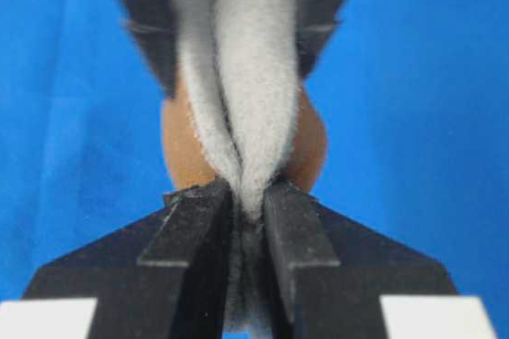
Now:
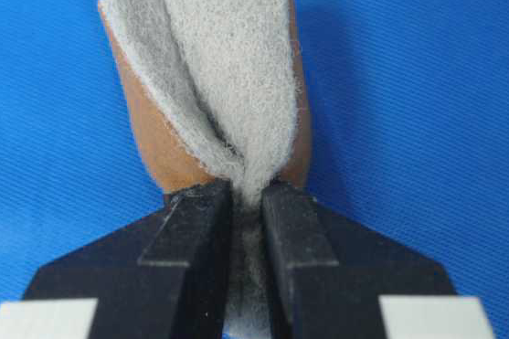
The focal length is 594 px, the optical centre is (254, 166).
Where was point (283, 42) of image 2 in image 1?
moved
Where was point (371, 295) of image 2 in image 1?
on the gripper
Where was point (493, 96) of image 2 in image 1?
out of view
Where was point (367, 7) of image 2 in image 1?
out of view
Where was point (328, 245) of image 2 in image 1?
on the gripper
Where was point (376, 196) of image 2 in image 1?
out of view
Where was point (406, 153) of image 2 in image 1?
out of view
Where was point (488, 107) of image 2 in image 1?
out of view
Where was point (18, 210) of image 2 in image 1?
out of view
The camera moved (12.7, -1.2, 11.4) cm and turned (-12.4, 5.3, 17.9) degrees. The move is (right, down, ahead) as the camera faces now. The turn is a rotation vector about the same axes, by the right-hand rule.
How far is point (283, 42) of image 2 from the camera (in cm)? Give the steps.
Same point in image 1: it moved, so can't triangulate
Depth ≈ 15.4 cm
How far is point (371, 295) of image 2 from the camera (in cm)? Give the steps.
Same point in image 1: it moves with the camera, so can't triangulate
Depth ≈ 7.6 cm
